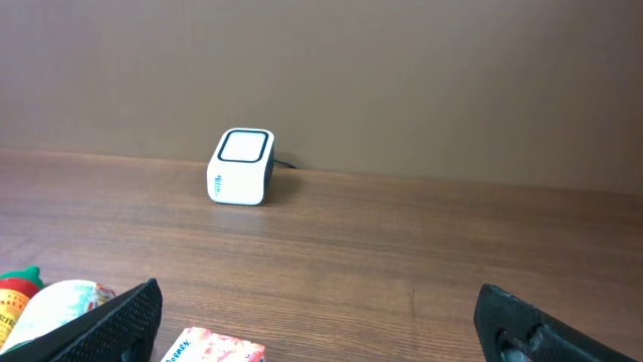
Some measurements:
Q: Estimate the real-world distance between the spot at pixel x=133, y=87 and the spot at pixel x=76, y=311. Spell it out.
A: Four hundred ninety millimetres
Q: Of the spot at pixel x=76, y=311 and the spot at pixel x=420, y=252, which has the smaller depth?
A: The spot at pixel x=76, y=311
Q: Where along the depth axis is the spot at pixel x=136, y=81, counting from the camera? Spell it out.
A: Six hundred one millimetres
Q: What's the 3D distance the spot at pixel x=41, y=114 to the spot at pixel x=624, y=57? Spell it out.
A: One thousand forty-one millimetres
